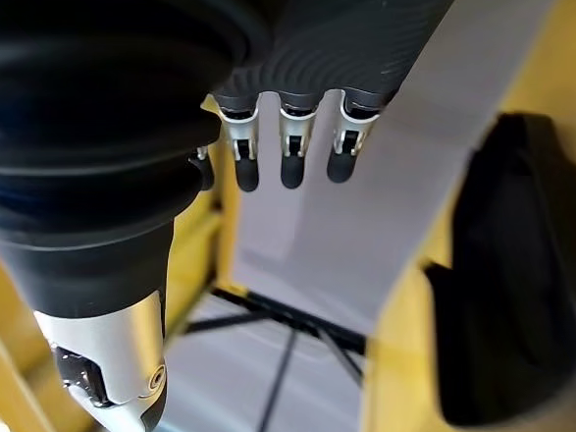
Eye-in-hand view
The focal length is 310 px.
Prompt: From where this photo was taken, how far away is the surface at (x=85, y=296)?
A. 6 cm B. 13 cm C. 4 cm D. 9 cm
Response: A

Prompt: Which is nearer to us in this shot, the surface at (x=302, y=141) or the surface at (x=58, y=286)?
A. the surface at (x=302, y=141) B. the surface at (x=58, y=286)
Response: B

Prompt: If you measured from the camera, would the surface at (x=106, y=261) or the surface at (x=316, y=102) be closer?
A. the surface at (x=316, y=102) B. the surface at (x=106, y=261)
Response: B

